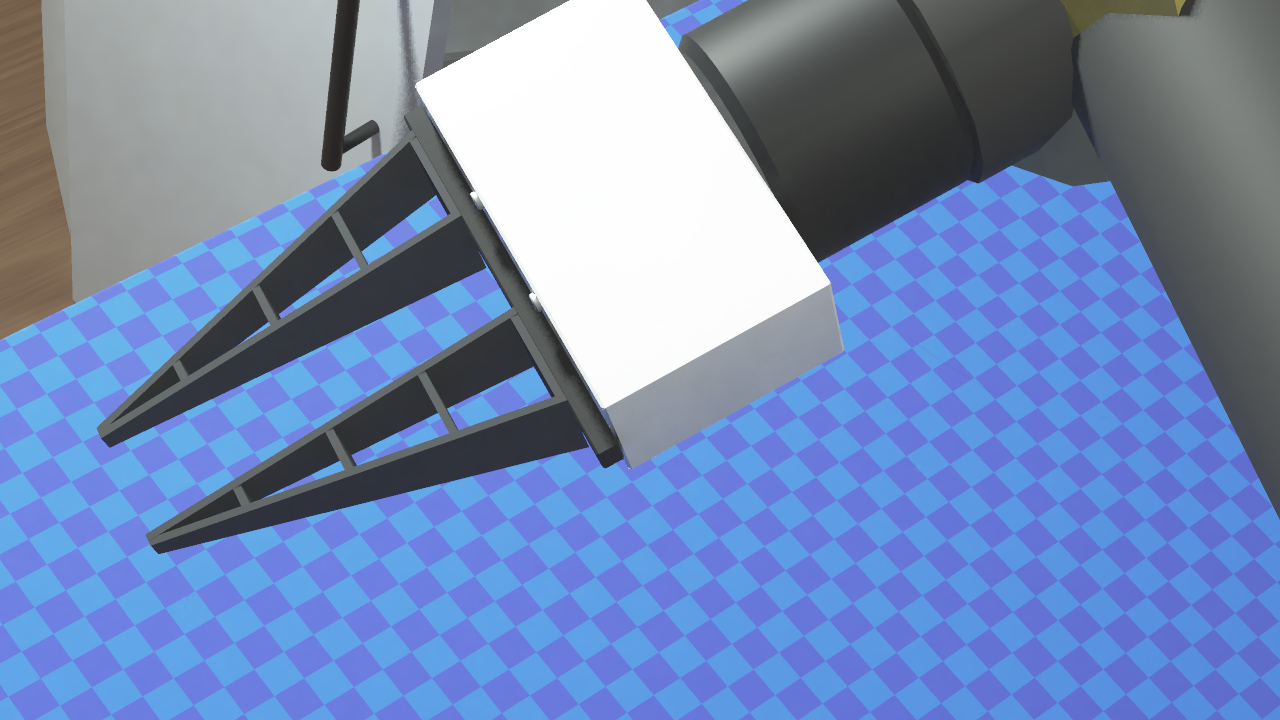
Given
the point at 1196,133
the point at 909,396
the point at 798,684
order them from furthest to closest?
the point at 909,396, the point at 798,684, the point at 1196,133

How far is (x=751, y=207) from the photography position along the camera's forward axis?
0.599 m

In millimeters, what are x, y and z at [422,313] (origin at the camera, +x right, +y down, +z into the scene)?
(-82, -18, 920)

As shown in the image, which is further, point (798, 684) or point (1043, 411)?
point (1043, 411)

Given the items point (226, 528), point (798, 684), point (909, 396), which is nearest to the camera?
point (226, 528)

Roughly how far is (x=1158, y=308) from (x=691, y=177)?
16.83 inches

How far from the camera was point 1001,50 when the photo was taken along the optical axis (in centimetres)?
59.8

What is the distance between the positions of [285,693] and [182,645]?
39 millimetres

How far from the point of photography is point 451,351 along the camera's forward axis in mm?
603

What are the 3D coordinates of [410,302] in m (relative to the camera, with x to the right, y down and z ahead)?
(-0.060, -0.015, 0.639)

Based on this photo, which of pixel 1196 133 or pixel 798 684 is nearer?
pixel 1196 133

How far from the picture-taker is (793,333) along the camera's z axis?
59.9 centimetres

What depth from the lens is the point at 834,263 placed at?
38.13 inches

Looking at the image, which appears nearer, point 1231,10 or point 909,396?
point 1231,10

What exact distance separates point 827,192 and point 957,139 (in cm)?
3.6

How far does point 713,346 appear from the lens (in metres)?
0.585

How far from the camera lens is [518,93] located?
24.57 inches

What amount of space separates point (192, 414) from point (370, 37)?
43.9 centimetres

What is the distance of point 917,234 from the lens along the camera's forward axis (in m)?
0.985

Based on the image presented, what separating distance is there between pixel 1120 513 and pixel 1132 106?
0.369 metres

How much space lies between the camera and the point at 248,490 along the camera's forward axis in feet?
1.999

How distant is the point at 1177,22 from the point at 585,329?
0.520 ft

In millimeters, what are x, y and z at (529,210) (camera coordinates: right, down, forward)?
(-28, -37, 609)
